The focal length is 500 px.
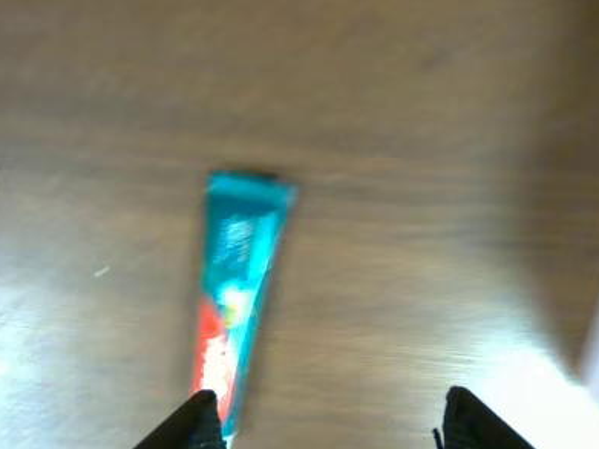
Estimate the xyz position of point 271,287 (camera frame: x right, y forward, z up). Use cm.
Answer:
(-1.2, 23.1, -2.9)

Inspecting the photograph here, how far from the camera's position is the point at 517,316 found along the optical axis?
0.23m

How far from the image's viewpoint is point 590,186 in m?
0.21

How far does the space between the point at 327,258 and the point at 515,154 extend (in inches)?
3.68

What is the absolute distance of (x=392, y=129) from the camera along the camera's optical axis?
20.6 centimetres

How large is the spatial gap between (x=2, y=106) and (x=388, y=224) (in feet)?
0.55

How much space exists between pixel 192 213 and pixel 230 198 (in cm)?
2.0

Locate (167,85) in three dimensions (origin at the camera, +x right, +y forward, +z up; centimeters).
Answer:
(-5.2, 20.4, 5.5)

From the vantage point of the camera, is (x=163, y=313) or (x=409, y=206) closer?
(x=409, y=206)

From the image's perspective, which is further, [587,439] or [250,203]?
[587,439]

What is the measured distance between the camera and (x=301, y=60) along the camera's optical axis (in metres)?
0.20

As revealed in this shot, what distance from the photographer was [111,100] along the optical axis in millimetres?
207

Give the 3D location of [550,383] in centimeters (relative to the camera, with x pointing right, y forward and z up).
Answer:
(12.9, 24.2, -8.2)

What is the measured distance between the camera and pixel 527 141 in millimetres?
205

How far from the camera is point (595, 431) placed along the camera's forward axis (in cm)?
25.1

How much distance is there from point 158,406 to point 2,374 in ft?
0.25

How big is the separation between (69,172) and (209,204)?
60 millimetres

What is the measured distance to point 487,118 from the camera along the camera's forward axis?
0.20 metres

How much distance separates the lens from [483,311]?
0.757ft

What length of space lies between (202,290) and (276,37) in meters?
0.11

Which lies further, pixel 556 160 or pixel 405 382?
pixel 405 382
